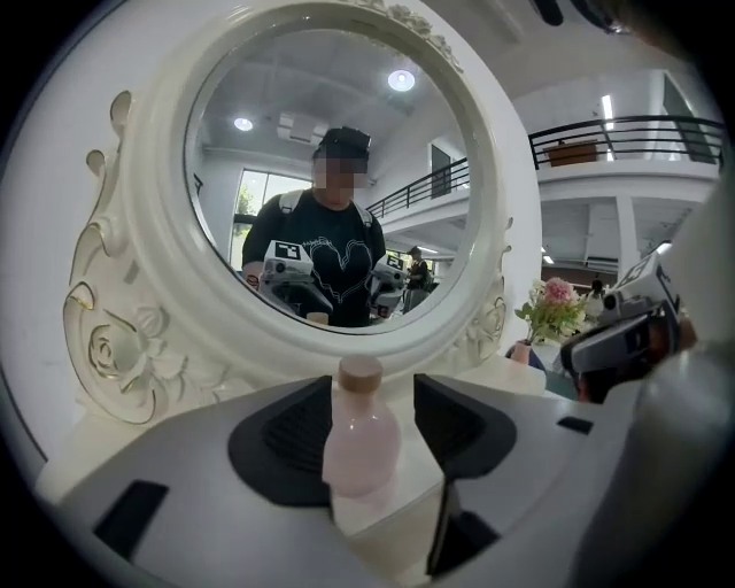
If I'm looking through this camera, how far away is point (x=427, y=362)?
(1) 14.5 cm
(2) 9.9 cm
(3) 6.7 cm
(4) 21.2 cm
(4)
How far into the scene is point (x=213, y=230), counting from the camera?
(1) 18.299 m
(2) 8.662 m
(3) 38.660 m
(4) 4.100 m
(4)
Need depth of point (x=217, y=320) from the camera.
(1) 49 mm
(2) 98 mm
(2)
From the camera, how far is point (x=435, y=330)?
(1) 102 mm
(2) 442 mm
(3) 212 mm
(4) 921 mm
(3)
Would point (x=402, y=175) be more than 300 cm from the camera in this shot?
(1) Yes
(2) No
(1)
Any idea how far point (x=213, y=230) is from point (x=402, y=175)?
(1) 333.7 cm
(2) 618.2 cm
(2)
